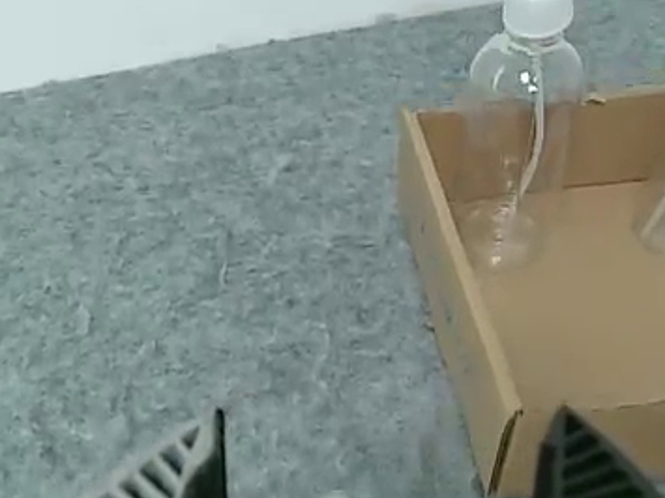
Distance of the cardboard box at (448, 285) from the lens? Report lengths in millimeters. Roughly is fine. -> 276 millimetres.
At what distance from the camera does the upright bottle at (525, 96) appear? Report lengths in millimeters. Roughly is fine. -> 299 millimetres.
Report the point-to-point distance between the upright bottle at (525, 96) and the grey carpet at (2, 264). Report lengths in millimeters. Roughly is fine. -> 207 millimetres.
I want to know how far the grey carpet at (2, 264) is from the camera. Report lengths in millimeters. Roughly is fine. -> 329 millimetres.
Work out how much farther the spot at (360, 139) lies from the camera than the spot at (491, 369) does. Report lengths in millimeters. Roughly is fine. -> 133 millimetres.
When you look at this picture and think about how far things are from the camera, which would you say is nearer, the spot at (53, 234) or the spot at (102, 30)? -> The spot at (53, 234).
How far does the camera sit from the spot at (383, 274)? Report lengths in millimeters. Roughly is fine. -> 316 millimetres.
